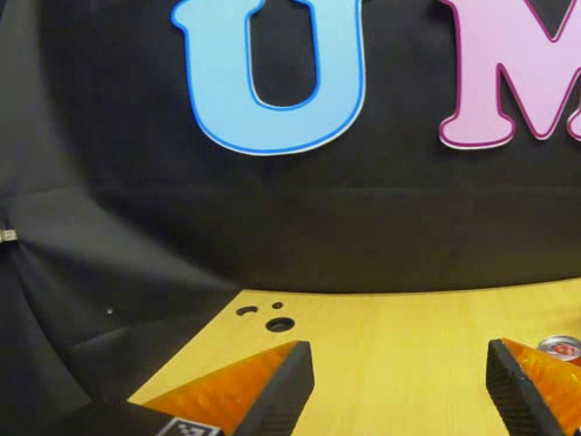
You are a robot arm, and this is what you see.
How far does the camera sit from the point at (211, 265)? ~74.8 centimetres.
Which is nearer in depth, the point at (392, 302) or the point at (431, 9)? The point at (431, 9).
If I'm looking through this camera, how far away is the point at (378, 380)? ~47.3 centimetres.
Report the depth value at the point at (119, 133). ~65.4 centimetres.
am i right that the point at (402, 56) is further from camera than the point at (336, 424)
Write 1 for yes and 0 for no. 1
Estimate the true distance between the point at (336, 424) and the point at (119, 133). ~64.2 centimetres.
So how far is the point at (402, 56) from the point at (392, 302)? ~49.6 centimetres.
